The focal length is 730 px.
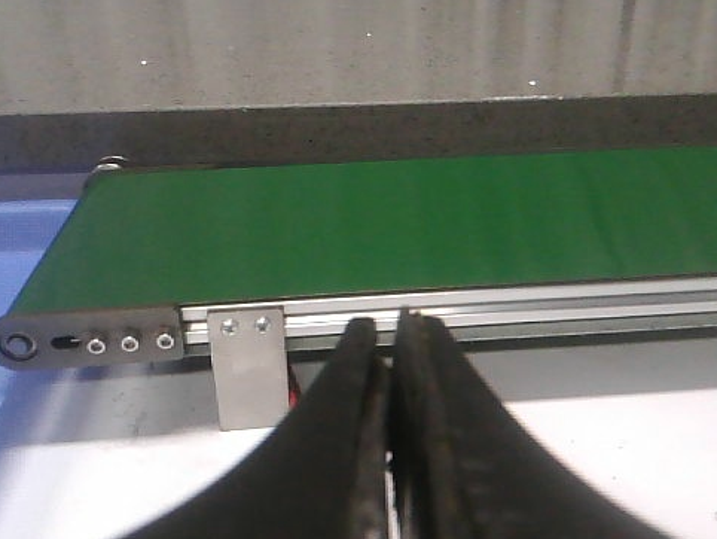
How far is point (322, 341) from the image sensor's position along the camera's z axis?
1.139 feet

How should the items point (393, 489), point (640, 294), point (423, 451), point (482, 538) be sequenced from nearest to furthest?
point (482, 538)
point (423, 451)
point (393, 489)
point (640, 294)

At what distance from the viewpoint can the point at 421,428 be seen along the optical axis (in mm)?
92

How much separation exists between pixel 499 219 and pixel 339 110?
156mm

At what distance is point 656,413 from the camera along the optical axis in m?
0.365

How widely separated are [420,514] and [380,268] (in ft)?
0.878

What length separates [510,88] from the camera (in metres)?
0.512

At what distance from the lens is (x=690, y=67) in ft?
1.806

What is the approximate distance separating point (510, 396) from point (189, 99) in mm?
293

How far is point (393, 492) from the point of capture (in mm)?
109

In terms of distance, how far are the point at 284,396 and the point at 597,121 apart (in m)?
0.300

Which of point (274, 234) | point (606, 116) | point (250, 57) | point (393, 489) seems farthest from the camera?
point (250, 57)

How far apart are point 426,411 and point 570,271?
273 mm

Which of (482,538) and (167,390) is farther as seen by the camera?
(167,390)

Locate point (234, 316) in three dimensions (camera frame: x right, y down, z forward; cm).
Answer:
(-5.5, 2.1, 33.3)

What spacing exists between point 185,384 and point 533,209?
8.25 inches

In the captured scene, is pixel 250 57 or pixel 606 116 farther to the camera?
pixel 250 57

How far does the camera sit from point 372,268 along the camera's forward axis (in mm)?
356

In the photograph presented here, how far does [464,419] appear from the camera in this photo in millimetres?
85

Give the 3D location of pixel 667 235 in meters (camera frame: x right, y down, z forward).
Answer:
(0.160, -0.017, 0.373)

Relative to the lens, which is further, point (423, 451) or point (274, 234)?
point (274, 234)

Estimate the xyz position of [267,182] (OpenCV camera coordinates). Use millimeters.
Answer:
(-55, -53, 440)

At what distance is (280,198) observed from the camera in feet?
1.388
